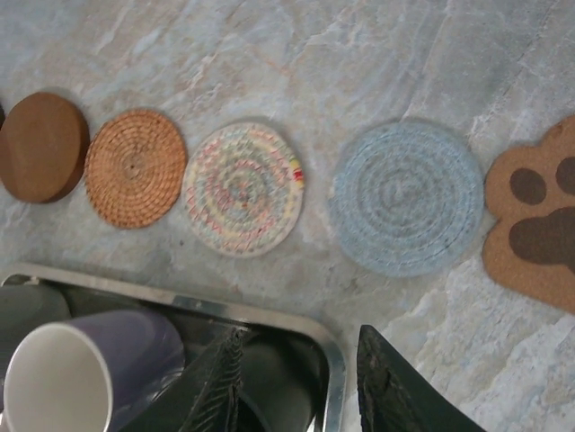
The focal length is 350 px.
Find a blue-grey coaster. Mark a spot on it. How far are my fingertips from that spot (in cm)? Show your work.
Where the fingertips would meet: pixel (298, 345), depth ≈ 9.5 cm
Blue-grey coaster: pixel (406, 200), depth ≈ 24.4 cm
Ahead = object depth − fingertip depth = 24.4 − 9.5 = 14.9 cm
Right of the fingertips ≈ 7.8 cm
Down from the fingertips ≈ -4.6 cm
Straight-line distance = √(ahead² + right² + down²) = √(14.9² + 7.8² + (-4.6)²) = 17.4 cm
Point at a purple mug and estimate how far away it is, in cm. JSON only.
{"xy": [84, 373], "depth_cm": 26.9}
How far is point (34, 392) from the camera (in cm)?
23.9
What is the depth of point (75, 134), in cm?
32.6
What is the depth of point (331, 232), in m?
0.263
